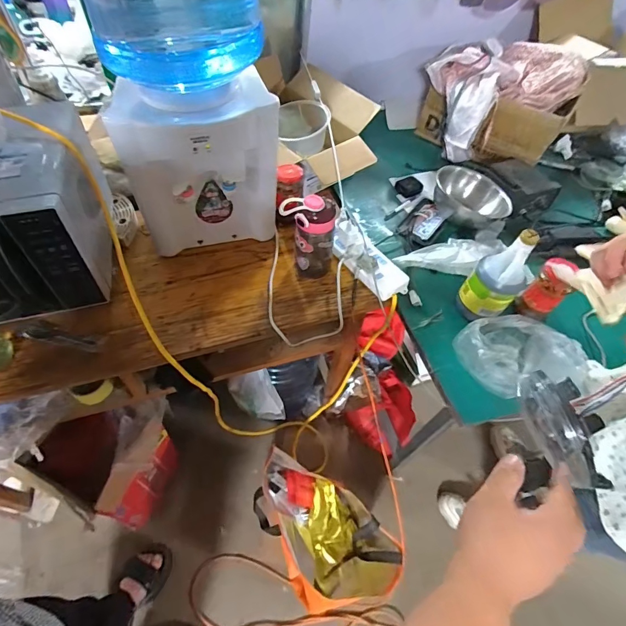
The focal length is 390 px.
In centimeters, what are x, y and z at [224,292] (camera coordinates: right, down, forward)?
(-18.9, -4.9, 80.7)

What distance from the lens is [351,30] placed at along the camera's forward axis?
965mm

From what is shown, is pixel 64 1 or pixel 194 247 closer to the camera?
pixel 194 247

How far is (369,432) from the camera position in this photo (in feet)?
4.383

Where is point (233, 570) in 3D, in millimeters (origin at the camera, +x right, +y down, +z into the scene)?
(-232, 722, 1190)

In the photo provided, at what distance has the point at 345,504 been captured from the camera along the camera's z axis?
124.3 cm

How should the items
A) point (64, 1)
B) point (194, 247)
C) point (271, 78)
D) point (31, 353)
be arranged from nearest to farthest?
point (31, 353)
point (194, 247)
point (271, 78)
point (64, 1)

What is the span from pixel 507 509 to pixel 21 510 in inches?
55.49

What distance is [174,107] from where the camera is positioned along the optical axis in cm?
60.8

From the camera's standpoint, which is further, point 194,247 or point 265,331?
point 194,247

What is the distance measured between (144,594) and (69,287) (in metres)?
0.862

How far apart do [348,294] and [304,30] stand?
2.358ft

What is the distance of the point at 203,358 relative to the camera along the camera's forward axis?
89.5cm

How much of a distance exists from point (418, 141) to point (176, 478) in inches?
53.07

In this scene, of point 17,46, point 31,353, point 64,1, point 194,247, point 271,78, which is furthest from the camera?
point 64,1

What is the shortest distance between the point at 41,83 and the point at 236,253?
0.863 metres

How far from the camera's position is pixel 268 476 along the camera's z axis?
1.282 meters

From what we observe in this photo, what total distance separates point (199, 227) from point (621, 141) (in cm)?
128.6

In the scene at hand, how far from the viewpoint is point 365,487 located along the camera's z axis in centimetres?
133.3

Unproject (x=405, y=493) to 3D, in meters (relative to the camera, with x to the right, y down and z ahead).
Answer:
(0.271, 0.531, 1.262)

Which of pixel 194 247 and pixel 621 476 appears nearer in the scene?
pixel 621 476

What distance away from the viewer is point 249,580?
3.862 feet

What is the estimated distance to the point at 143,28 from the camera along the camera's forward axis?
1.880 ft
